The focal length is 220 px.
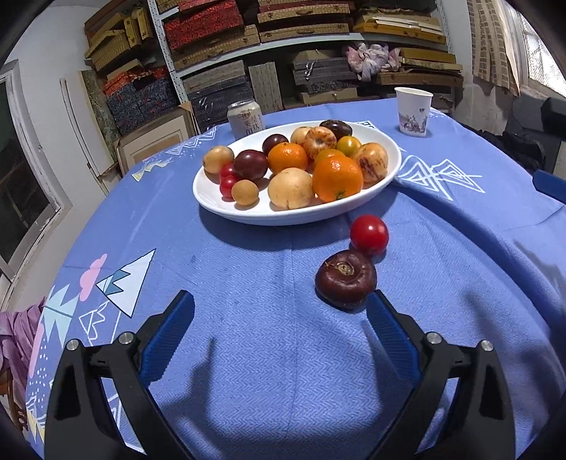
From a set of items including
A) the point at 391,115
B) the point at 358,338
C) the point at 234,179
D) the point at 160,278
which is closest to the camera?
the point at 358,338

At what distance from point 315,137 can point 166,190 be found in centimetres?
26.9

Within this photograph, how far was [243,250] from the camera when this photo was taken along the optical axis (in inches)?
7.71

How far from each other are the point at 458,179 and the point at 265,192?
24.2cm

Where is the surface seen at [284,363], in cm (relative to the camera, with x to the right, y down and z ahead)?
(0.3, 8.1, 11.8)

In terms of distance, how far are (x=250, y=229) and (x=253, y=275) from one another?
5.6 cm

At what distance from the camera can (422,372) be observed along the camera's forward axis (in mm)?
50

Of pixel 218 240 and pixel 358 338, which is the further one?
pixel 218 240

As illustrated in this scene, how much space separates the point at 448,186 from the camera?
0.19m

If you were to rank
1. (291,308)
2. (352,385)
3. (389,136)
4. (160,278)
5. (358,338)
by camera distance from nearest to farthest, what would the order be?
(352,385), (358,338), (291,308), (160,278), (389,136)

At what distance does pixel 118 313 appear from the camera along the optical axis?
0.557 ft

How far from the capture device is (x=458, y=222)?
0.15 meters

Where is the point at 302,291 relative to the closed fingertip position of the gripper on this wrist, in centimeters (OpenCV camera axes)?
(1.7, 0.7, 2.2)

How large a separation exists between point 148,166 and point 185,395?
548 mm

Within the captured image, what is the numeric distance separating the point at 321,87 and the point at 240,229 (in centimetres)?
125.3

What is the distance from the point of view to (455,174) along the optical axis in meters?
0.20

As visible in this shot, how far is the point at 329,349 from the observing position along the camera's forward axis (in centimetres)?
11.7

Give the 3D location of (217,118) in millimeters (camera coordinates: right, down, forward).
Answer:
(-394, -727, 1205)

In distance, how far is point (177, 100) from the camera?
1.11 m

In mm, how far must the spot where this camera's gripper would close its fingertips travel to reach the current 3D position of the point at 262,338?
37

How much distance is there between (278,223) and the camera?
0.585 feet

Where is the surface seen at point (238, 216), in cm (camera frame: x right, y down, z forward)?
(-3.3, -1.3, 17.4)

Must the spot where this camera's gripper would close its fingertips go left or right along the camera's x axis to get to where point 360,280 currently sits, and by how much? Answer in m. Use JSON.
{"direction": "right", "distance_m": 0.051}

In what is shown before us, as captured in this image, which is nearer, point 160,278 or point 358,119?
point 160,278

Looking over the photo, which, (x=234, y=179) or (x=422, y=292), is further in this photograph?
(x=234, y=179)

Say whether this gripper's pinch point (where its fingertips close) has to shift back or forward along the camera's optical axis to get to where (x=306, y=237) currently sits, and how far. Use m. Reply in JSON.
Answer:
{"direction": "forward", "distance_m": 0.059}

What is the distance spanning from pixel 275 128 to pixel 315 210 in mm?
249
